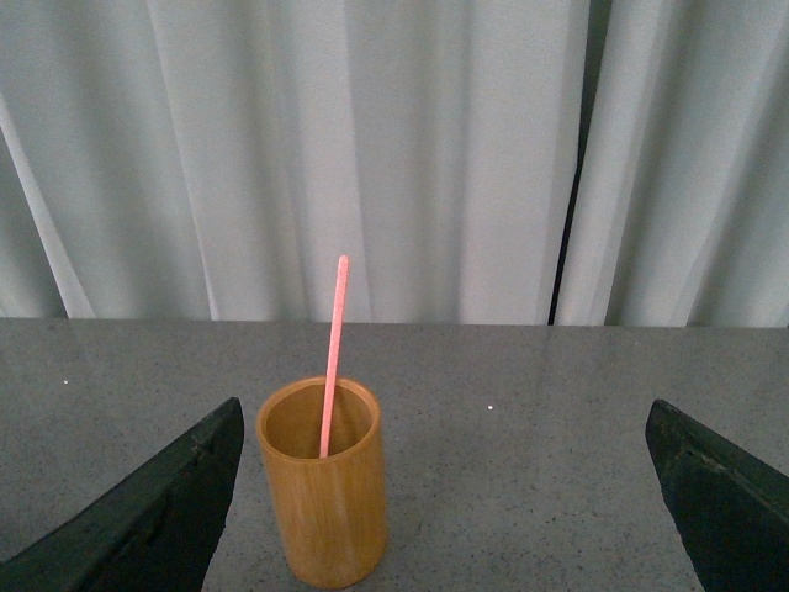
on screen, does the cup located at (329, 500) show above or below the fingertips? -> Below
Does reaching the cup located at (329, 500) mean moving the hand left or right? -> Left
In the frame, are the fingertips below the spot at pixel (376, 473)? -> No
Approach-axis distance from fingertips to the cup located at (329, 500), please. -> 4.8 in
